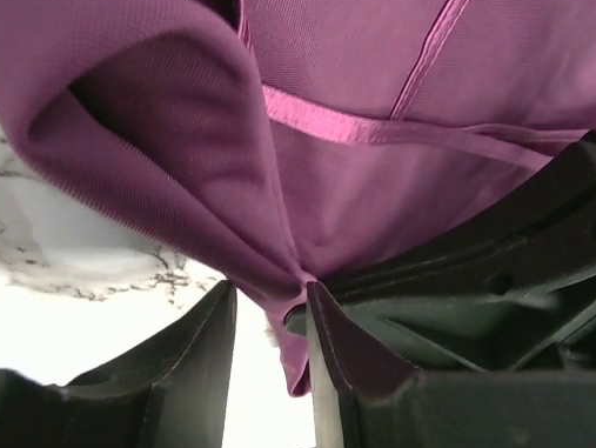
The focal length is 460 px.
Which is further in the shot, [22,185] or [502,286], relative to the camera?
[502,286]

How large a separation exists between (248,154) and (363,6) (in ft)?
0.163

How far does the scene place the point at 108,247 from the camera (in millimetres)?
133

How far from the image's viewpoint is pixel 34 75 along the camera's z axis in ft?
0.233

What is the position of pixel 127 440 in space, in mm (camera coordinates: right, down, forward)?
(-19, 24, 51)

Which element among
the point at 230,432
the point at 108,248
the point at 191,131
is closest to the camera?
the point at 191,131

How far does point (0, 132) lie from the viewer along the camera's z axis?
96 millimetres

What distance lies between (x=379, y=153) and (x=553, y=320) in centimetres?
7.9

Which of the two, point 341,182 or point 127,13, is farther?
point 341,182

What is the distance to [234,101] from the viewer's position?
99 mm

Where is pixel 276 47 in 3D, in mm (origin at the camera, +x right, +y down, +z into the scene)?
(-5, -44, 116)

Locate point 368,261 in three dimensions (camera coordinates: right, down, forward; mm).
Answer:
(30, 16, 200)

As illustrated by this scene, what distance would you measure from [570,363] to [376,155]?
0.310ft

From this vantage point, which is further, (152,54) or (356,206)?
(356,206)

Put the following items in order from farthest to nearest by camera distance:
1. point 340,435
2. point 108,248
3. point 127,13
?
1. point 108,248
2. point 127,13
3. point 340,435

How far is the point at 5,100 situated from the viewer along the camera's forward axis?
74 mm

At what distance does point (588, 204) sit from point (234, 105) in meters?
0.110

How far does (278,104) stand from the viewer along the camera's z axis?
127mm

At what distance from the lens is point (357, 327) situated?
101 millimetres

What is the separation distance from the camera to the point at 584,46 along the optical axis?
188mm

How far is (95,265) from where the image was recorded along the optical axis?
135 mm

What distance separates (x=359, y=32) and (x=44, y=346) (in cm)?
13.8

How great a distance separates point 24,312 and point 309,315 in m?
0.087
